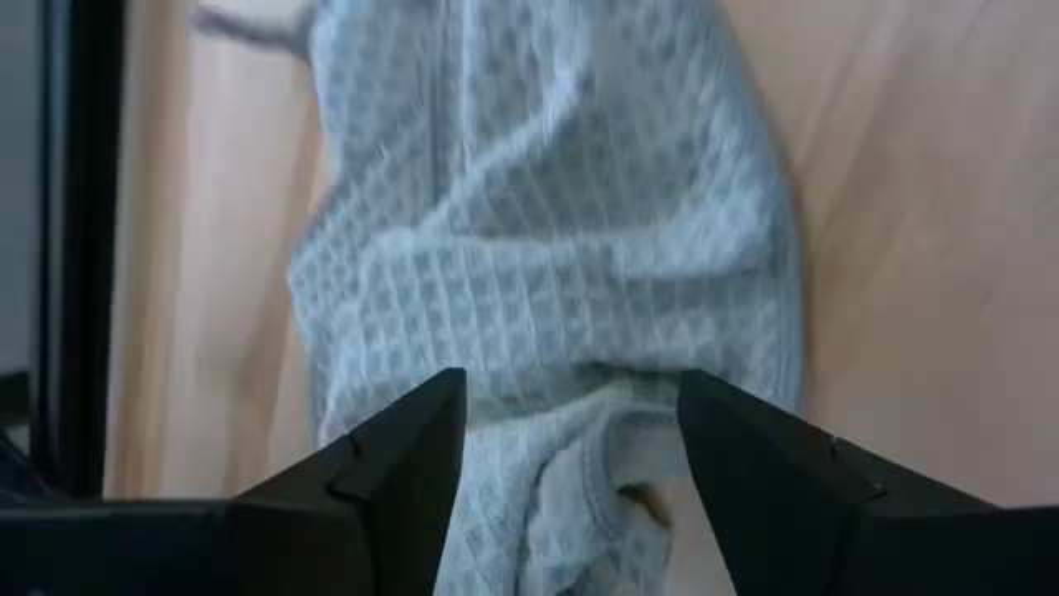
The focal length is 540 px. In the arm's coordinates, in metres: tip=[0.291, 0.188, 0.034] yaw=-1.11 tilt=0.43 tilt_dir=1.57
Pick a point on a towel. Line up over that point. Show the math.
Towel: pixel (550, 247)
Where the gripper would land: (619, 360)
Gap right in the image ≈ -0.019 m
Gap up in the image ≈ 0.029 m
Image right, in the arm's axes = (cos(yaw), sin(yaw)) = (cos(-1.11), sin(-1.11)) = (0.445, -0.896)
Image up, in the arm's axes = (-sin(yaw), cos(yaw)) = (0.896, 0.445)
Move = gap right × image right + gap up × image up = -0.019 × (0.445, -0.896) + 0.029 × (0.896, 0.445) = (0.018, 0.030) m
Goal = tip + move = (0.291, 0.188) + (0.018, 0.030) = (0.309, 0.218) m
Length of the move = √(0.018² + 0.030²) = 0.035 m
Lined up to begin with (within 0.02 m)? 0.035 ≥ 0.02, so no
